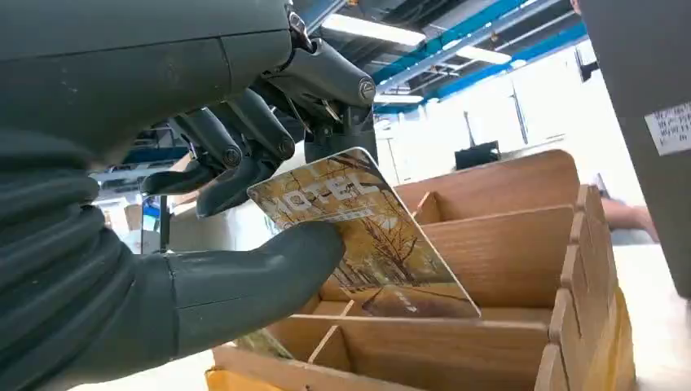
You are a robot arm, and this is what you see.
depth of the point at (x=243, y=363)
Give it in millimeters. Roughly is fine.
202 millimetres

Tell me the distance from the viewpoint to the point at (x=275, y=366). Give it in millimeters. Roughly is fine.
180 millimetres

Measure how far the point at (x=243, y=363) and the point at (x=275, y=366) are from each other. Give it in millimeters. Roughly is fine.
33 millimetres

